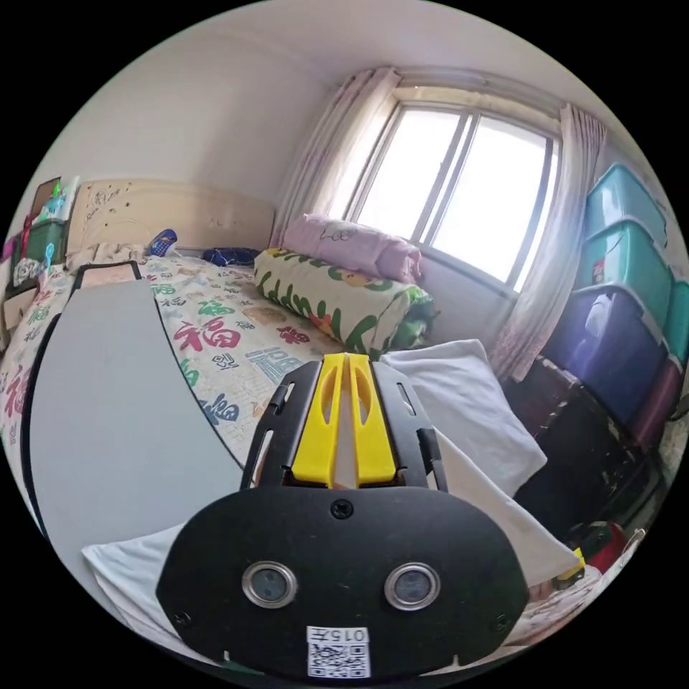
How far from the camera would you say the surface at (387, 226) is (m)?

2.096 m.

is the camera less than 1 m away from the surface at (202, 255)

Nope.

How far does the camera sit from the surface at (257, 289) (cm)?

174.3 cm.

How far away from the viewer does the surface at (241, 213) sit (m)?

2.311 m.

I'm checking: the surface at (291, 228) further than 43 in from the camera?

Yep.

